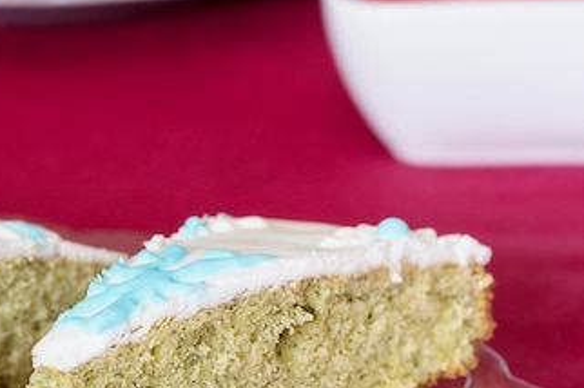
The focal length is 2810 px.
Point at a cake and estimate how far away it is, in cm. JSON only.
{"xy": [251, 349], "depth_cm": 66.0}
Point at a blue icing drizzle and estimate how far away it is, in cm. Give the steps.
Location: (151, 283)
Edges: (57, 321), (272, 254)
Span in pixels = sqrt((272 - 57)^2 + (321 - 254)^2) = 225 px
Physical span ≈ 5.2 cm
Depth = focal length * physical span / span in pixels = 2810 * 5.2 / 225 = 64.9 cm
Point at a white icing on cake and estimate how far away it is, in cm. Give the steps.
Location: (233, 272)
Edges: (37, 345), (486, 247)
Span in pixels = sqrt((486 - 37)^2 + (345 - 247)^2) = 460 px
Physical span ≈ 10.8 cm
Depth = focal length * physical span / span in pixels = 2810 * 10.8 / 460 = 66.0 cm
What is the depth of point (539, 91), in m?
0.80
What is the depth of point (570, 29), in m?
0.79
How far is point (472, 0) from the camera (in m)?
0.79
